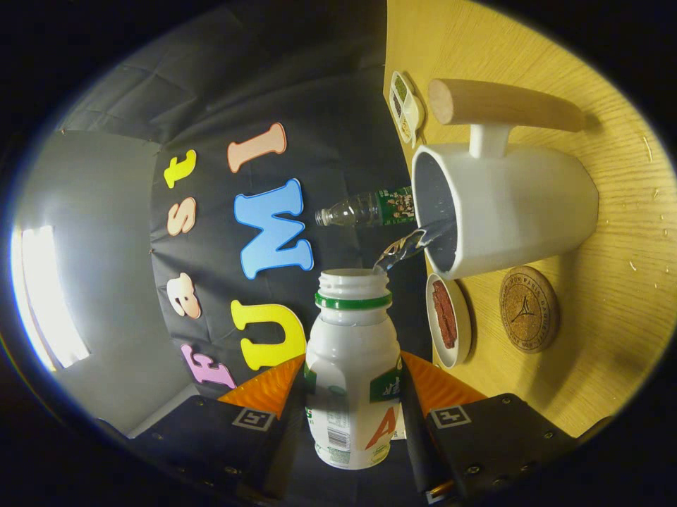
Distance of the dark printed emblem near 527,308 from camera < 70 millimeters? No.
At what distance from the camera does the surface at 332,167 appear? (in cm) Its depth is about 75.4 centimeters.
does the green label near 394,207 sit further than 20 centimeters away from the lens Yes.
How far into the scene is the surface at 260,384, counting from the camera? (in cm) About 9.3 centimeters.
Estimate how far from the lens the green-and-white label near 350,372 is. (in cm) About 9.0 centimeters from the camera.
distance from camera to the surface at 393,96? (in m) Approximately 0.423 meters.
